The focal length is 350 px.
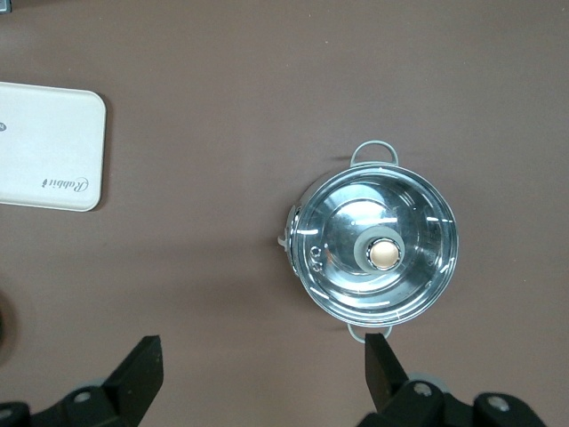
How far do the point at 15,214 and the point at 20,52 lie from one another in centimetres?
30.0

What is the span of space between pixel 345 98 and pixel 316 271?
1.028 ft

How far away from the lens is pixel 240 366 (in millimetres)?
660

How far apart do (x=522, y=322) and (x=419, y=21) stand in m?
0.58

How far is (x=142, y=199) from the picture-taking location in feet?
2.10

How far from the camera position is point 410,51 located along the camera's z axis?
60.8 cm

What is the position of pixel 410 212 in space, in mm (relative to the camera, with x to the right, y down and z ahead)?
(206, -5, 573)

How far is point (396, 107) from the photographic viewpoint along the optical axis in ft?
2.02

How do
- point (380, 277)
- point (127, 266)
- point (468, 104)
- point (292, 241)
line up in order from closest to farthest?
point (292, 241)
point (380, 277)
point (468, 104)
point (127, 266)

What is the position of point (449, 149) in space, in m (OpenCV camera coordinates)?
(0.294, -0.119, 0.618)

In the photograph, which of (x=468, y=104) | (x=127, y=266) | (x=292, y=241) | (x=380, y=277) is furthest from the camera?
(x=127, y=266)

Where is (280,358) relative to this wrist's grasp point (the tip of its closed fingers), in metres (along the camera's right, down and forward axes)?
(-0.001, 0.214, 0.493)

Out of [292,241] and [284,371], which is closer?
[292,241]

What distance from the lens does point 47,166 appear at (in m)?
0.63

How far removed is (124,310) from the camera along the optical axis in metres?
0.66

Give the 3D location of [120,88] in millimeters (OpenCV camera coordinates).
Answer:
(-305, -231, 625)

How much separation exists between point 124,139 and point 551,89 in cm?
77.6

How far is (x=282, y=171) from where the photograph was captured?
0.63 metres

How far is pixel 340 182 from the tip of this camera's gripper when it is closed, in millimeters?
380

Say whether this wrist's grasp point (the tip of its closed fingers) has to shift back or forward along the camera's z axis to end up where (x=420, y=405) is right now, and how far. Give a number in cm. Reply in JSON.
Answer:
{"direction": "back", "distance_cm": 6.7}

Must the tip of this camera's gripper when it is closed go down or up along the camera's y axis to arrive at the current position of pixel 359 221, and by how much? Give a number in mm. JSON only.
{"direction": "up", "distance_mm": 47}

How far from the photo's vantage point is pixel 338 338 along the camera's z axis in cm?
65.1

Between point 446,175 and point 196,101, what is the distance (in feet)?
1.55

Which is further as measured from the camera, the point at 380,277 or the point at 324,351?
the point at 324,351

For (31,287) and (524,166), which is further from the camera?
(31,287)

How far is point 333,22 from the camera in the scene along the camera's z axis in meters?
0.61

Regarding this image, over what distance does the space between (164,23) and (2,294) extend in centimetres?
60.0
